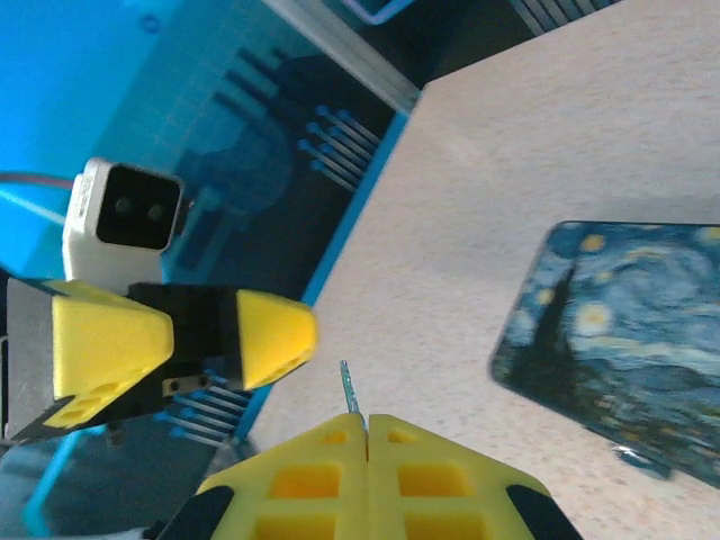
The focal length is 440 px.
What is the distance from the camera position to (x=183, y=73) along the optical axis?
70.0 centimetres

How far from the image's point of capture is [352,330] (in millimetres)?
628

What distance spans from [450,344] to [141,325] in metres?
0.358

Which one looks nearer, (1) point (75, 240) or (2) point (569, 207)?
(1) point (75, 240)

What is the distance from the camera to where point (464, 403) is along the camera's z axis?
16.28 inches

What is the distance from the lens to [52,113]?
2.058 ft

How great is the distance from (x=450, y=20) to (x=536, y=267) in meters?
0.494

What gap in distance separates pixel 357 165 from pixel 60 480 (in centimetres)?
73.1

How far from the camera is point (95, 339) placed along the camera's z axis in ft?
0.480

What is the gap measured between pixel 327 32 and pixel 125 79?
1.130 feet

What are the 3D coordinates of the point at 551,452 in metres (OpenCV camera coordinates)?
(0.142, 0.134, 0.327)

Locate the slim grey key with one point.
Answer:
(350, 389)

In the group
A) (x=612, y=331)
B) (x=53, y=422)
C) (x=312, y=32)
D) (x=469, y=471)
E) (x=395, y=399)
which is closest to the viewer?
(x=469, y=471)

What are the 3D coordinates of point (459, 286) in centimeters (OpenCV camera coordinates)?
(10.9, 1.3, 49.3)

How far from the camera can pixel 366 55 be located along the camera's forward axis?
0.808m

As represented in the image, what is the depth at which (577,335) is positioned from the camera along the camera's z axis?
27.1 centimetres

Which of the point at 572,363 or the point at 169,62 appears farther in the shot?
the point at 169,62

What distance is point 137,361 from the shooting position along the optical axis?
0.149 metres
